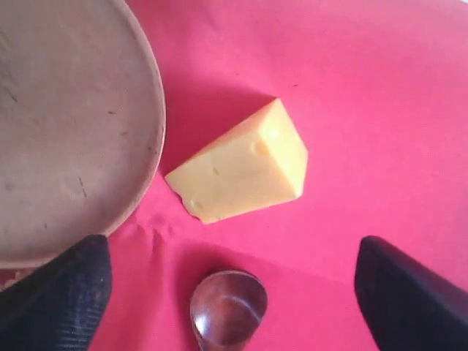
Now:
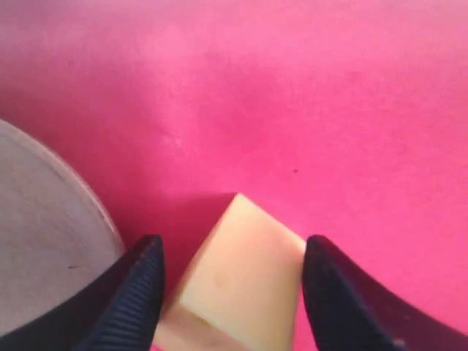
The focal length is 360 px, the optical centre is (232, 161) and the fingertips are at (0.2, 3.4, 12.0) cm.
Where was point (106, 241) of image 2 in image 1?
[151, 99]
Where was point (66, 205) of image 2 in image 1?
[122, 60]
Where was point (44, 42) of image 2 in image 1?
out of view
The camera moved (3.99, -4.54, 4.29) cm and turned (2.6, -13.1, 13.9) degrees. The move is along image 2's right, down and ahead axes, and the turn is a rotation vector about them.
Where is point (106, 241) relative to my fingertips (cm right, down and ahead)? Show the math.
In image 1: (151, 99)
Lens distortion: small
Corrected for the turn = (151, 99) rotated by (-2.6, 13.1, -13.9) degrees = (224, 128)
Shift in x = 224 - 106 = 118 px
Pixels from centre = 224 - 232 = -8 px
Depth = (focal length * move right - pixels from centre * move ahead) / shift = (360 * 3.99 - (-8) * 4.29) / 118 = (1436.4 - (-34.32)) / 118 = 1470.72 / 118 = 12.5 cm
Right of the camera = (x - centre x) * depth / focal length = (106 - 232) * 12.5 / 360 = -4.4 cm
Down from the camera = (y - centre y) * depth / focal length = (241 - 161) * 12.5 / 360 = 2.8 cm
From the fingertips = (right, down, depth) - fingertips = (-4.4, 2.8, 12.5) - (0.2, 3.4, 12.0) = (-4.6, -0.6, 0.5) cm
Between the fingers? maybe
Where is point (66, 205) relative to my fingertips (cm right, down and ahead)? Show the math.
In image 1: (122, 60)
Lens distortion: small
Corrected for the turn = (122, 60) rotated by (-2.6, 13.1, -13.9) degrees = (190, 100)
Shift in x = 190 - 66 = 124 px
Pixels from centre = 190 - 232 = -42 px
Depth = (focal length * move right - pixels from centre * move ahead) / shift = (360 * 3.99 - (-42) * 4.29) / 124 = (1436.4 - (-180.18)) / 124 = 1616.58 / 124 = 13.0 cm
Right of the camera = (x - centre x) * depth / focal length = (66 - 232) * 13.0 / 360 = -6.0 cm
Down from the camera = (y - centre y) * depth / focal length = (205 - 161) * 13.0 / 360 = 1.6 cm
From the fingertips = (right, down, depth) - fingertips = (-6.0, 1.6, 13.0) - (0.2, 3.4, 12.0) = (-6.2, -1.8, 1.0) cm
Between the fingers? no
